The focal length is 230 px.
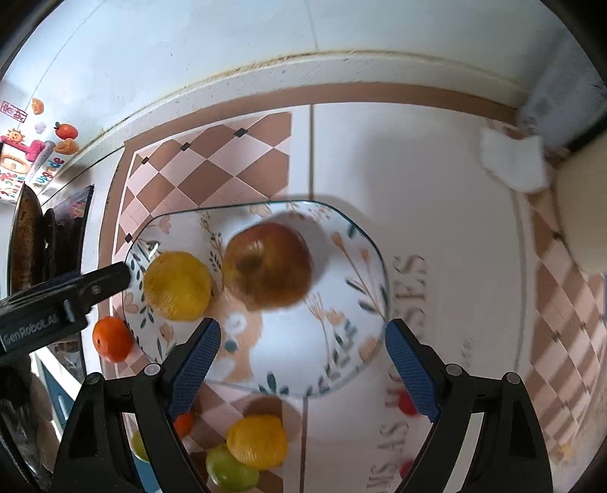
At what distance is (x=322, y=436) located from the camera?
0.180 m

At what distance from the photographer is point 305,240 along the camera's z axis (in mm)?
196

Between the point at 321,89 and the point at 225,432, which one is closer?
the point at 225,432

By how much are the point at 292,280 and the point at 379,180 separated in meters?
0.128

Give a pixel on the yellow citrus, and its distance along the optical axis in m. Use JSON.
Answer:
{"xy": [178, 285], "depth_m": 0.165}

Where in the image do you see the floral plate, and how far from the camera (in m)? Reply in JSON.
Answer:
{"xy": [363, 303], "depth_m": 0.175}

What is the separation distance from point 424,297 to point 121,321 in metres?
0.346

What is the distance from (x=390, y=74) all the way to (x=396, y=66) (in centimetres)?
1.5

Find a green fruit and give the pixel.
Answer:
[229, 472]

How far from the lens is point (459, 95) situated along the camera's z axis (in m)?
0.191

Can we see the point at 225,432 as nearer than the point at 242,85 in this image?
Yes

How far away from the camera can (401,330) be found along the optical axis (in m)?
0.096

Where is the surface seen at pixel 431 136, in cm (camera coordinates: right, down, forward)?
(13.8, -12.8, 19.5)

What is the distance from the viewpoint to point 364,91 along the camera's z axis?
8.49 inches

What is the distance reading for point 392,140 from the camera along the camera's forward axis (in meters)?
0.203

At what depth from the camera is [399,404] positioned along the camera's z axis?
171mm

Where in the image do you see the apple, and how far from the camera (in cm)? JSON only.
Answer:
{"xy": [268, 263], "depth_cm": 14.4}

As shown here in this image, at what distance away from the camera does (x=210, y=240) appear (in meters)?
0.216

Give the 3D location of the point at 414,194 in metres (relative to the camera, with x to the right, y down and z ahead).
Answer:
(0.104, -0.059, 0.193)

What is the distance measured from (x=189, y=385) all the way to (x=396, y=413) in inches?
7.48

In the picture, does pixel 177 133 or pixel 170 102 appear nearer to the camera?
pixel 170 102
